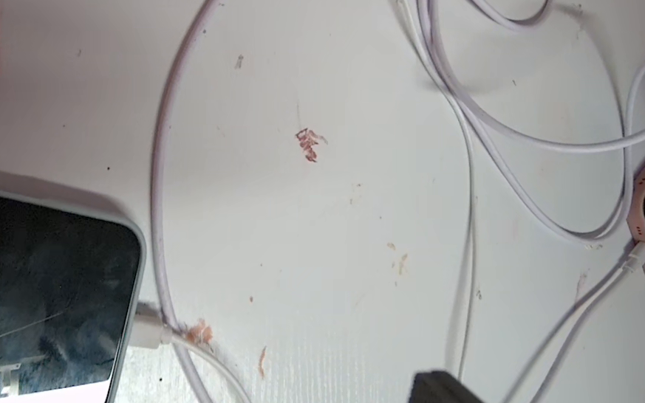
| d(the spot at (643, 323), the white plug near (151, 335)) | 37.7 cm |
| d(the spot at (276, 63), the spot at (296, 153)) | 3.9 cm |
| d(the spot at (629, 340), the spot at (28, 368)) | 40.3 cm |
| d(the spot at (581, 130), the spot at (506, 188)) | 8.6 cm |
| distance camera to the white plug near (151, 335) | 18.5 cm |
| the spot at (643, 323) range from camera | 44.3 cm |
